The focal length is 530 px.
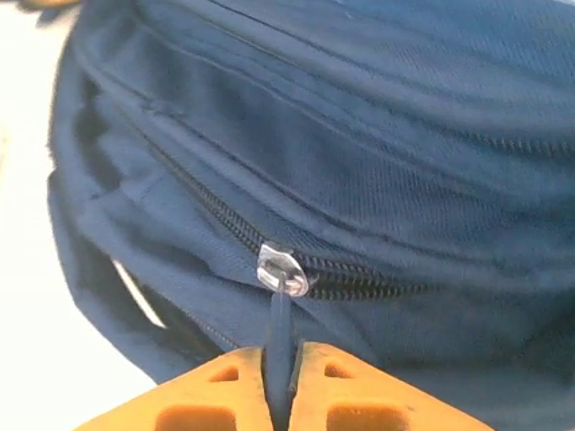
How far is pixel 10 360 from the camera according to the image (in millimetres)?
308

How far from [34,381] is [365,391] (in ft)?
0.910

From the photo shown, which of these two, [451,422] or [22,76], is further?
[22,76]

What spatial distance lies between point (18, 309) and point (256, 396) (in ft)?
0.955

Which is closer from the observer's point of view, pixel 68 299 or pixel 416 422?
pixel 416 422

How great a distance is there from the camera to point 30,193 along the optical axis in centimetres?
34.4

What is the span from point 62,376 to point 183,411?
0.253m

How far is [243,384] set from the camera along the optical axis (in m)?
0.078

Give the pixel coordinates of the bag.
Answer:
(432, 66)

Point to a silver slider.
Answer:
(282, 266)

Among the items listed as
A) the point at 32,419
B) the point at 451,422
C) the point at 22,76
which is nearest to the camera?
the point at 451,422

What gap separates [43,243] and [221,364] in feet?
0.921

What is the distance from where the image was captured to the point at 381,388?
0.077 meters

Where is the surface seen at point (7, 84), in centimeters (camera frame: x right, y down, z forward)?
(-21.0, -9.8, 38.8)

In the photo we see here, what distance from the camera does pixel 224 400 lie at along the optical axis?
74mm

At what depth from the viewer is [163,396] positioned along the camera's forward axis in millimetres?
74

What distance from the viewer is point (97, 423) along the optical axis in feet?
0.223

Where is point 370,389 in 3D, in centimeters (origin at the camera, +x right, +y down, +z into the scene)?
(1.2, 2.4, 7.6)

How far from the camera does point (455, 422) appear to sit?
0.223 ft
